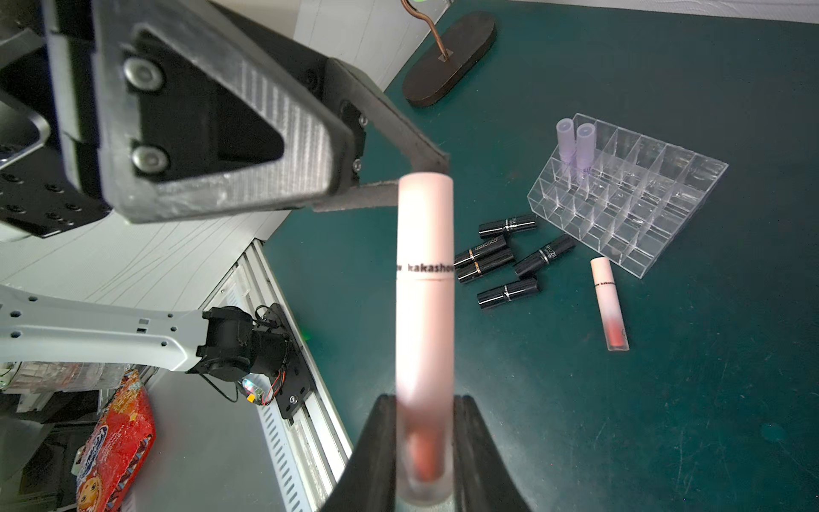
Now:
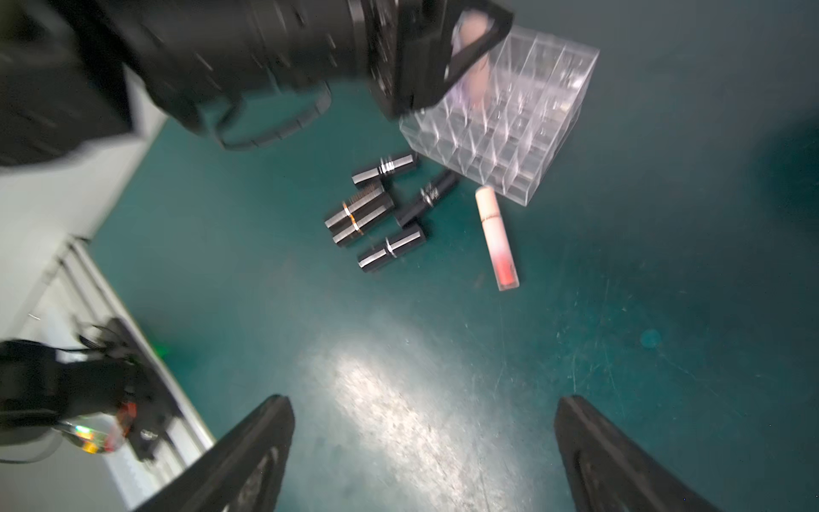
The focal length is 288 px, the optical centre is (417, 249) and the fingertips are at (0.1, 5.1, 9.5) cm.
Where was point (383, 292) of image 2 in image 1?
[495, 329]
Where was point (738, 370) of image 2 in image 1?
out of view
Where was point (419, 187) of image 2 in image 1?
[539, 247]
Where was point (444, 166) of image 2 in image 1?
[562, 231]
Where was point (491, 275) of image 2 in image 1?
[600, 335]
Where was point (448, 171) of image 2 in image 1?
[566, 236]
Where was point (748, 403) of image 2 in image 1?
out of view
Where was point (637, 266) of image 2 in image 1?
[762, 357]
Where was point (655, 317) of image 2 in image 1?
[779, 412]
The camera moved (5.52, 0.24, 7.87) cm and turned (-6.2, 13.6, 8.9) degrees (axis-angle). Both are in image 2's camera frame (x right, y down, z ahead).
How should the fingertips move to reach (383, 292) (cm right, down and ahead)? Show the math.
Match in image 1: (495, 329)
Lens distortion: small
With the camera's turn undone = (495, 329) rotated by (6.2, -13.6, -8.9) degrees = (432, 287)
Shift in x = 432 − 383 = 49 px
Pixels from centre = 432 − 417 = 15 px
Depth = (focal length × move right − pixels from centre × move ahead) ÷ shift = (288 × 5.52 − 15 × 7.87) ÷ 49 = (1589.76 − 118.05) ÷ 49 = 1471.71 ÷ 49 = 30.0 cm
Right of the camera ≈ -3.6 cm
Down from the camera ≈ 4.2 cm
From the fingertips = (right, down, depth) − fingertips = (-3.6, 4.2, 30.0) − (0.1, 5.1, 9.5) = (-3.7, -0.9, 20.5) cm
Would the fingertips close on that exact spot? no
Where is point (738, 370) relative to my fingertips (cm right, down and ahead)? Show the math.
Match in image 1: out of view, so can't triangulate
Estimated depth ≈ 20.8 cm
Right of the camera ≈ 23.2 cm
Down from the camera ≈ 8.2 cm
From the fingertips = (right, down, depth) − fingertips = (23.2, 8.2, 20.8) − (0.1, 5.1, 9.5) = (23.1, 3.1, 11.3) cm
Would the fingertips close on that exact spot? no
